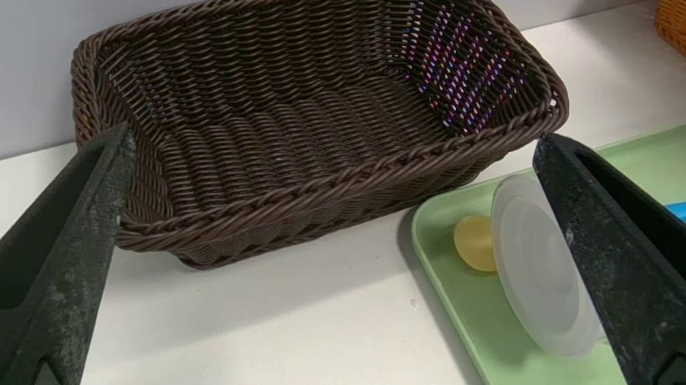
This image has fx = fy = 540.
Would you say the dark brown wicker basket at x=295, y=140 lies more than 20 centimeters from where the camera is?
Yep

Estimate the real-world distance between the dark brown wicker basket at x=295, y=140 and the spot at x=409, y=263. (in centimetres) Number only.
13.5

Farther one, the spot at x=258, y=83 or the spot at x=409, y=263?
spot at x=258, y=83

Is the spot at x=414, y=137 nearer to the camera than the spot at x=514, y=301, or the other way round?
spot at x=514, y=301

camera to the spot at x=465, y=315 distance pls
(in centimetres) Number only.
35.8

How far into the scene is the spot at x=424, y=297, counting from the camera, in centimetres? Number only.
36.8

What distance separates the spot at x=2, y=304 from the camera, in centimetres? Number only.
7.2

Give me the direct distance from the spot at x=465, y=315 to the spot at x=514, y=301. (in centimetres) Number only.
3.3

